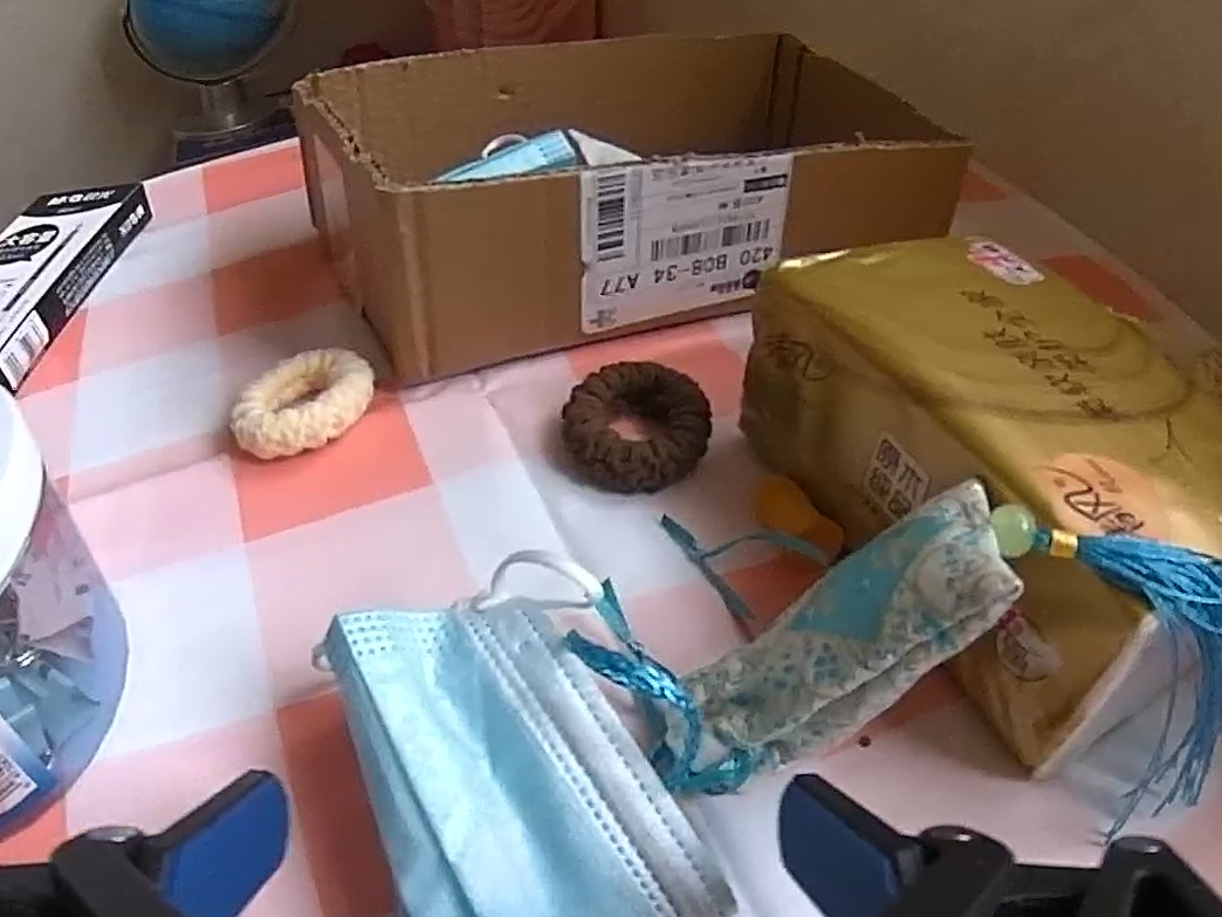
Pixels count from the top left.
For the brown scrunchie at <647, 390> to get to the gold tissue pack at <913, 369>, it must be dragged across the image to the right.
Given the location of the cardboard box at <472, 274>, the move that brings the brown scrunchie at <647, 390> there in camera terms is 5.1 cm left, 3.3 cm up and 0.8 cm back.
